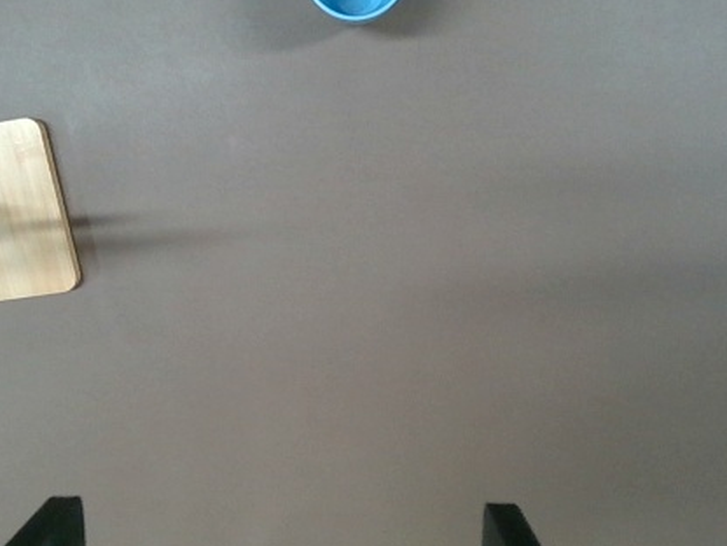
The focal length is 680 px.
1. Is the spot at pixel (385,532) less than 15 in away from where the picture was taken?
no
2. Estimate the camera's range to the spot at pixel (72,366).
64.7 cm or so.
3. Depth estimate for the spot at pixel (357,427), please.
I'd say 66.9 cm.
